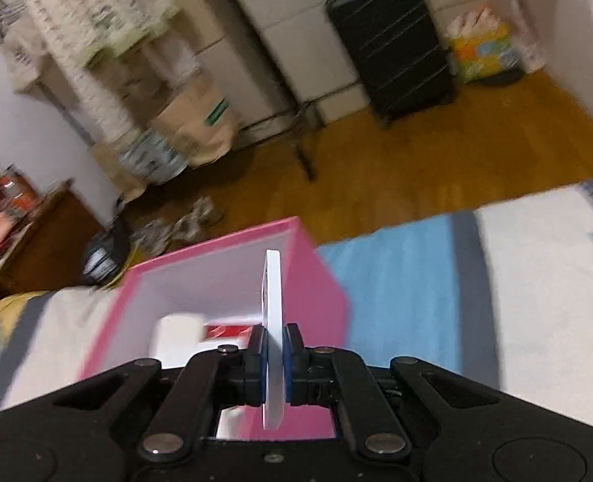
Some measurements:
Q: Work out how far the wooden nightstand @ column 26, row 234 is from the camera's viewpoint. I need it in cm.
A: Around 94.3 centimeters.
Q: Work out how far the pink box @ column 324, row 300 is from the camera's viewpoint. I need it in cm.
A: Around 30.7 centimeters.
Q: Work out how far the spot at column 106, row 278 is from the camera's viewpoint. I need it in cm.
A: Around 105.6 centimeters.
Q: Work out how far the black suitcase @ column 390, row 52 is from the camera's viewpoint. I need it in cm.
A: Around 123.2 centimeters.
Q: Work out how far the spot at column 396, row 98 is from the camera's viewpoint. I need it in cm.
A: Around 135.7 centimeters.
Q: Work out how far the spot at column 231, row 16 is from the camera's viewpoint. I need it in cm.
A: Around 150.2 centimeters.
